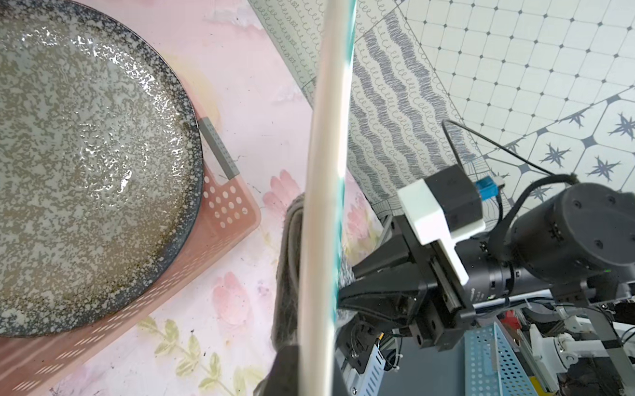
Prompt: Quick one: depth of the spot at (25, 147), in centimeters?
Response: ~25.8 cm

Prompt: If you measured from the camera, how much farther would the spot at (245, 268) be than the spot at (502, 245), in centimeters?
Response: ~18.0 cm

Prompt: Verify: the spot at (120, 73) has smaller depth from the camera than the spot at (583, 194).
Response: nope

Prompt: depth check: the speckled dark-rimmed plate seen at (17, 159) beyond the spot at (488, 352)?
Response: nope

Prompt: i need the depth for the spot at (39, 253)
I need it in centimeters.
Response: ~27.2 cm

